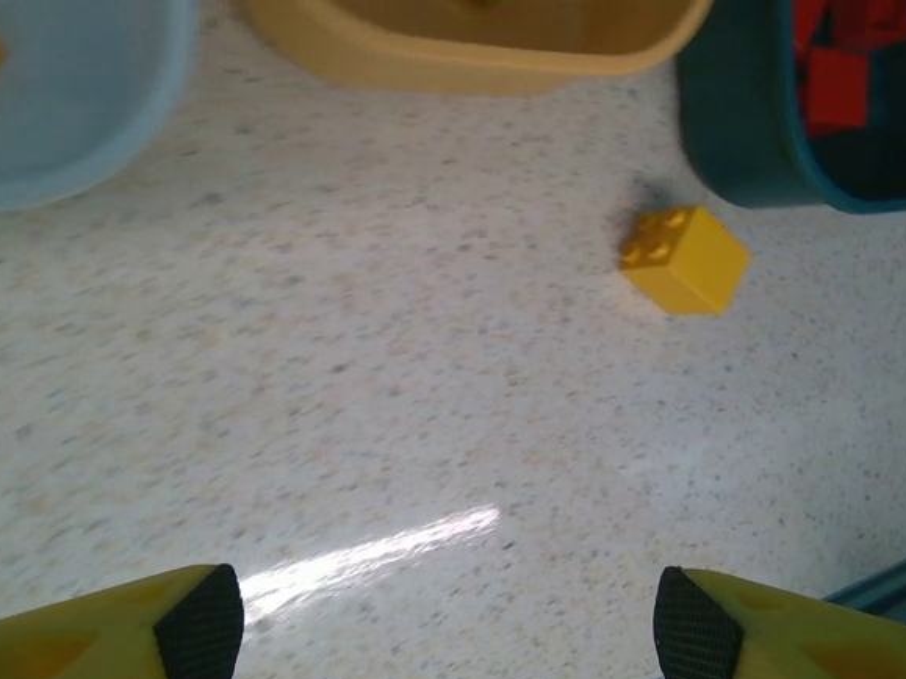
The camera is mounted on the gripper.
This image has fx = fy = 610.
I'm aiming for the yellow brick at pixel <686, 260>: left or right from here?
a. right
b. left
a

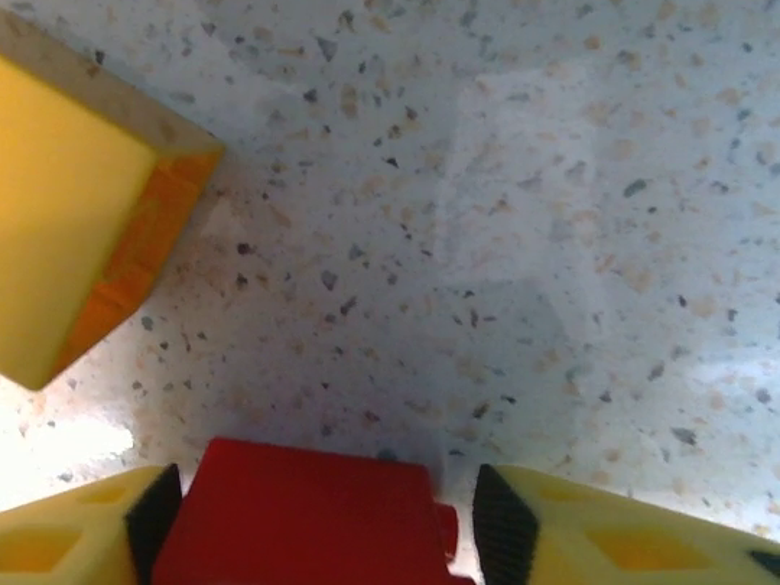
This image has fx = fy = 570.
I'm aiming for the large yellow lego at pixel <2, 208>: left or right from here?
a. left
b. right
a

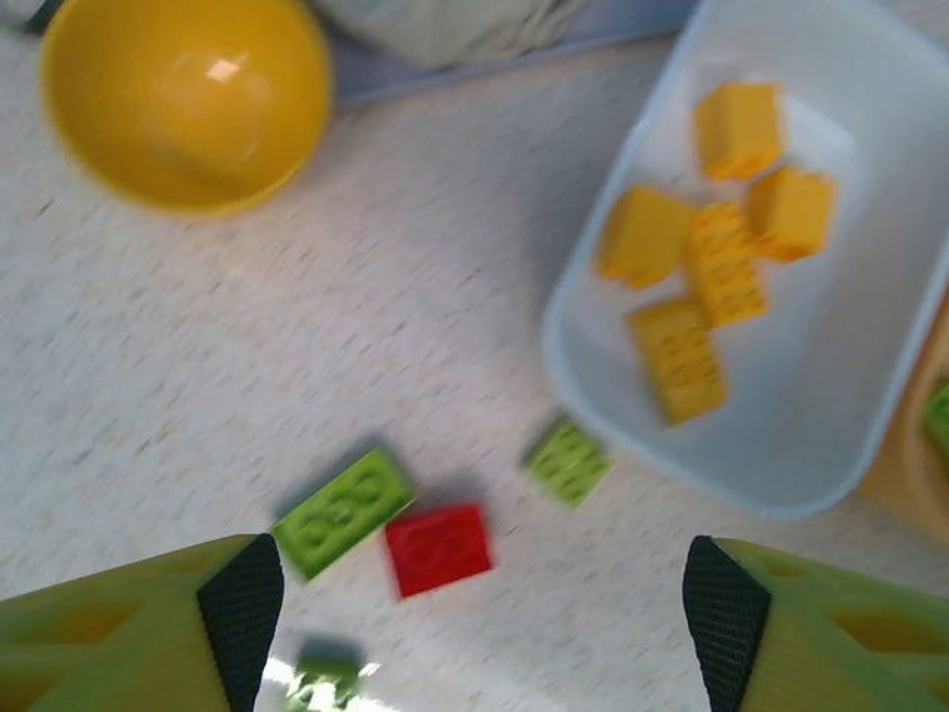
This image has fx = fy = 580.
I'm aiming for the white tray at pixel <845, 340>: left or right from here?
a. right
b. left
a

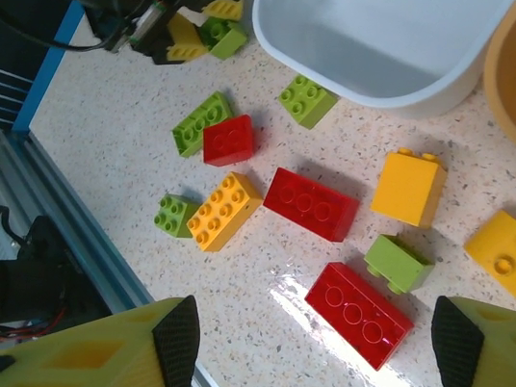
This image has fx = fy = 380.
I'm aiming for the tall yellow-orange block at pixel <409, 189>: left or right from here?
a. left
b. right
b

